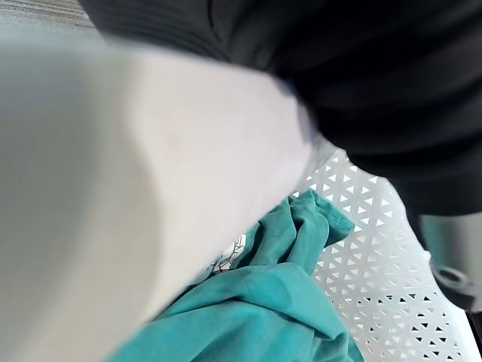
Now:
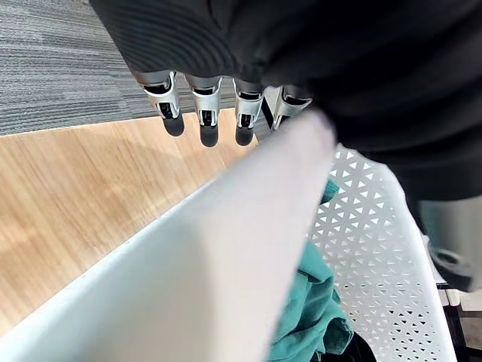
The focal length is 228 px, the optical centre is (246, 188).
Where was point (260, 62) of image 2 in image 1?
moved
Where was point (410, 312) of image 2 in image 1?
[427, 328]
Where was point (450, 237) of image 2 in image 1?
on the gripper
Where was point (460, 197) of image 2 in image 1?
on the gripper
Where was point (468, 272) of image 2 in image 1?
on the gripper
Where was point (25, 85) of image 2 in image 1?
hidden
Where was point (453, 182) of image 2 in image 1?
on the gripper
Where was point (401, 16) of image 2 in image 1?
on the gripper
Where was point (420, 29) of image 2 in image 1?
on the gripper
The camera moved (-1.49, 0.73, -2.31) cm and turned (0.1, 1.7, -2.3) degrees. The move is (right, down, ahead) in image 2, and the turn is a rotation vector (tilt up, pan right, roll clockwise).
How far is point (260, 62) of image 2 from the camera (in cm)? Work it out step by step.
In image 1: it moved, so can't triangulate
Depth by eye ~ 5.2 cm
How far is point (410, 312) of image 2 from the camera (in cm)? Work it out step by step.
In image 1: (427, 328)
Lens distortion: small
Without the rotation = (427, 328) rotated by (-0.1, -1.7, 2.3) degrees = (411, 332)
Disparity in y = 332 - 312 = 20 px
Pixels from centre = 332 - 188 = 144 px
Depth = (focal length * move down - pixels from centre * move ahead) / disparity = (228 * 0.73 - 144 * (-2.31)) / 20 = (166.44 - (-332.64)) / 20 = 499.08 / 20 = 25.0 cm
